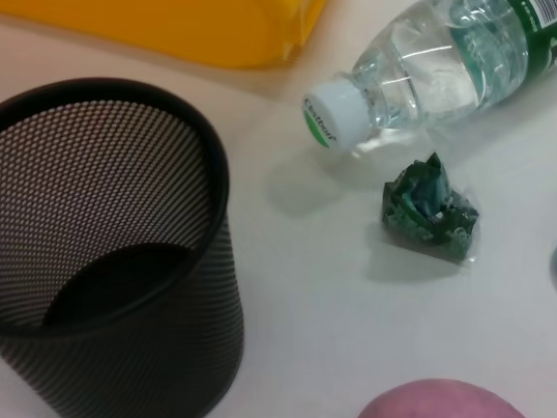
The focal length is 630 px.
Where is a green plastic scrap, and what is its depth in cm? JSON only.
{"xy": [422, 210], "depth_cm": 25.9}
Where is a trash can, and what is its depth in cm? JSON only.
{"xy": [104, 287], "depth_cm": 25.8}
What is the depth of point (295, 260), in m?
0.273
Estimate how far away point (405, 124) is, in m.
0.284
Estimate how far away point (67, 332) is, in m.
0.150
